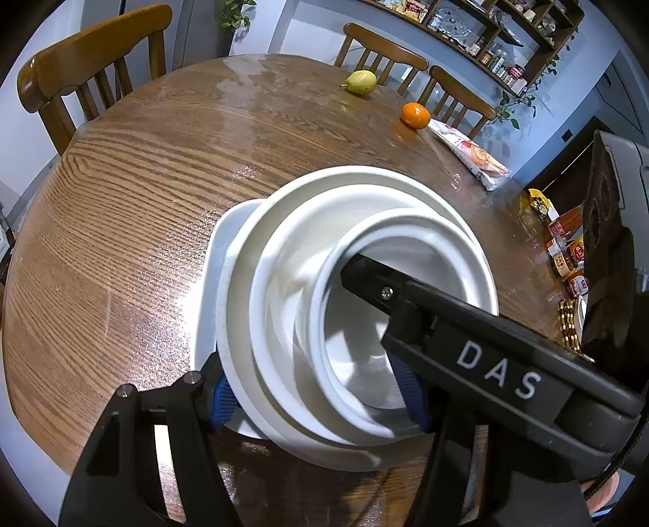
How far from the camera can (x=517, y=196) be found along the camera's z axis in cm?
55.0

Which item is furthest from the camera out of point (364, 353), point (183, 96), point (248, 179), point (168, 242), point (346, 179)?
point (183, 96)

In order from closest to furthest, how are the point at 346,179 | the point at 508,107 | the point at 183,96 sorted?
1. the point at 346,179
2. the point at 183,96
3. the point at 508,107

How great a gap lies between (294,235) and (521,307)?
13.81 inches

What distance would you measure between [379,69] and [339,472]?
4.622 ft

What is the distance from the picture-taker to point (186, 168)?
7.16 inches

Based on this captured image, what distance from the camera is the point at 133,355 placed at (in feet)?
0.346

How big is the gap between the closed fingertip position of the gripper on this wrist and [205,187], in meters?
0.147

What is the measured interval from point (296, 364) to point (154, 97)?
0.366 metres

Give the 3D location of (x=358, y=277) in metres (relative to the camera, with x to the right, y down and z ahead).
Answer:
(0.013, 0.005, 0.101)

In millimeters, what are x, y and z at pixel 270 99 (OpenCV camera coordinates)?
(-78, -233, 288)

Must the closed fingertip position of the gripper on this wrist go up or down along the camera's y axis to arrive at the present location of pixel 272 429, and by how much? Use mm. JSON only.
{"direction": "down", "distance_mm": 25}

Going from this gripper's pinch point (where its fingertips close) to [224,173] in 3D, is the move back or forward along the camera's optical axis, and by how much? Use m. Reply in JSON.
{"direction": "forward", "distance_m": 0.063}

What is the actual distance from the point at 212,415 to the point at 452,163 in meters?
0.505

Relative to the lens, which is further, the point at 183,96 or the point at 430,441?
the point at 183,96

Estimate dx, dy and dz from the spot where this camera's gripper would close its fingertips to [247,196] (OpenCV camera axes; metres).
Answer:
(-0.064, -0.091, 0.060)

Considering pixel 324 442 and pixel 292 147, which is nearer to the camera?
pixel 324 442

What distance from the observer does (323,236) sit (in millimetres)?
107

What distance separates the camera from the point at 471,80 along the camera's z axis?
2.991ft

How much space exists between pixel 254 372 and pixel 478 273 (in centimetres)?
11.0

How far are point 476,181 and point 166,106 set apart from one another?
548 millimetres

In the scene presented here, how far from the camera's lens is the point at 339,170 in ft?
0.329

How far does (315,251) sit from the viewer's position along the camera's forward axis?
109 mm

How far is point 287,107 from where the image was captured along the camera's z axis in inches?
11.41

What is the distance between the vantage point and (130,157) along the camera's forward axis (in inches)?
6.47

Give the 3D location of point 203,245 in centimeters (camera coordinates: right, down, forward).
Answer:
(-8.4, -1.4, 15.7)

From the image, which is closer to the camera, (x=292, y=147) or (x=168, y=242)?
(x=168, y=242)
